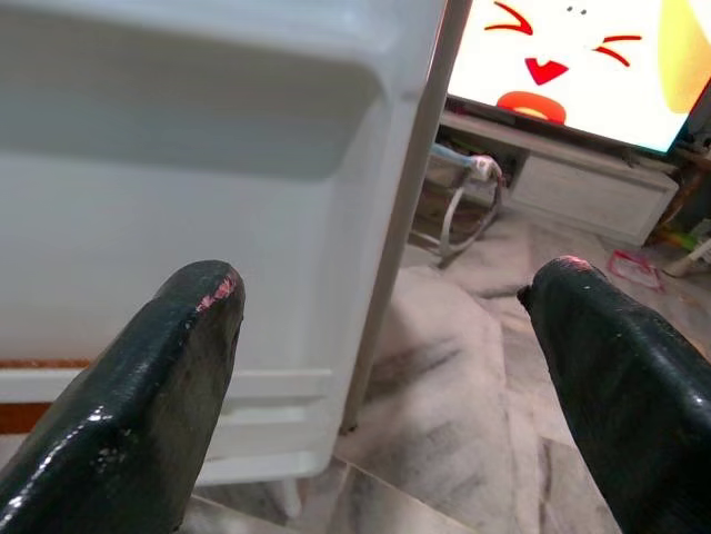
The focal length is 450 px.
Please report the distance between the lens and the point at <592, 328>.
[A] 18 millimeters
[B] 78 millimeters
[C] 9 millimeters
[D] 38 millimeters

B

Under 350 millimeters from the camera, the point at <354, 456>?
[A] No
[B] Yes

A

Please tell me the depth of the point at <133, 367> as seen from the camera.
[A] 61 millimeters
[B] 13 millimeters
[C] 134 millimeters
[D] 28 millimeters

A

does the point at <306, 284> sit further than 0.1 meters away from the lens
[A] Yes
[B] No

A

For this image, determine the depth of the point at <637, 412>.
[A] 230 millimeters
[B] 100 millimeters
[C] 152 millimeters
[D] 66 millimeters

D

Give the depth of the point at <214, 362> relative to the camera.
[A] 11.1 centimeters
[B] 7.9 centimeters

B

